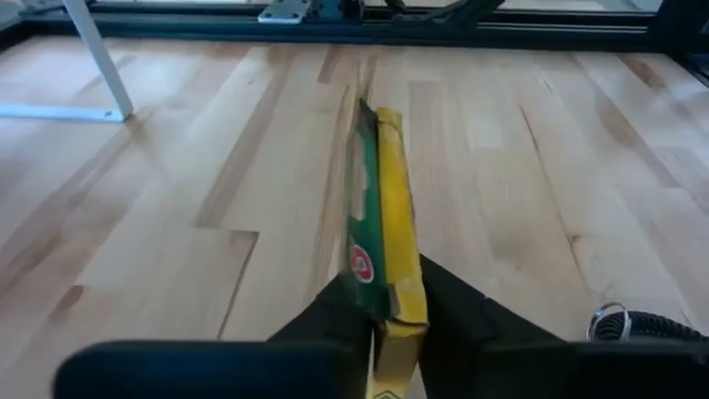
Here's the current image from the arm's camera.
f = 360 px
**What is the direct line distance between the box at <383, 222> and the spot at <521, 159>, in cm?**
20 cm

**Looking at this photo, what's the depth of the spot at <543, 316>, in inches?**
7 in

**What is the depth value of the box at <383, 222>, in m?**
0.08 m

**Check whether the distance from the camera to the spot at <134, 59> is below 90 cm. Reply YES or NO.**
YES

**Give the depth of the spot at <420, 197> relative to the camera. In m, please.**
0.22 m

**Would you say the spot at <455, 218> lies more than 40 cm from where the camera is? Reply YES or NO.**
NO

